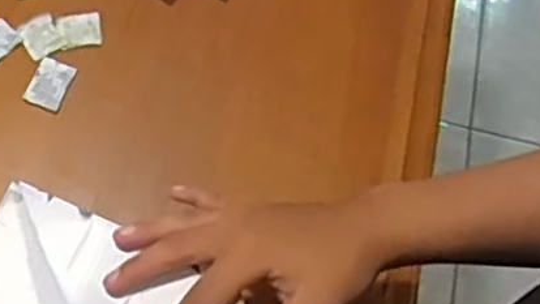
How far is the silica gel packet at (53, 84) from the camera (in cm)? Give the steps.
Endpoints: (60, 61), (37, 108)
Actual span ≈ 4.1 cm
Apparent span = √((60 - 37)² + (108 - 61)²) = 52 px
Focal length ≈ 850 px
Distance = focal length · actual span / apparent span = 850 · 4.1 / 52 = 67.0 cm
